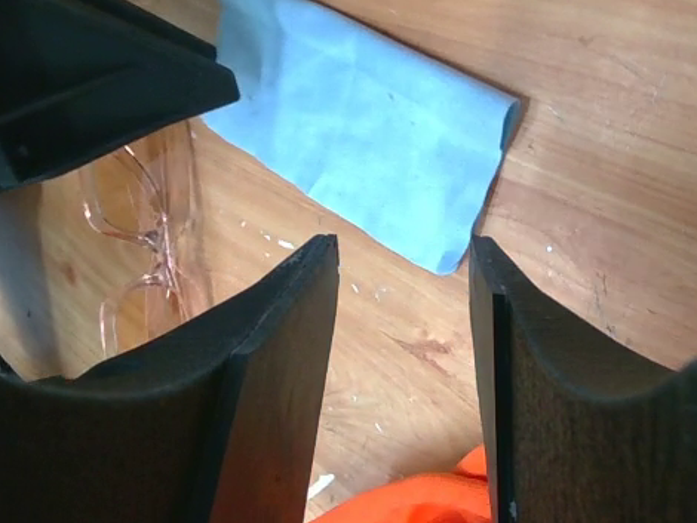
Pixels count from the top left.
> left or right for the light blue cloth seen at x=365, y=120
left
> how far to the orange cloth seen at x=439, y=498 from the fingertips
96 mm
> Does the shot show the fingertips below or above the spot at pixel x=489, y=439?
above
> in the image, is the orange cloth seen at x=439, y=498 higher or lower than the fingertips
lower
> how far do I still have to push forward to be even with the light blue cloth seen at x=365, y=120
74 mm
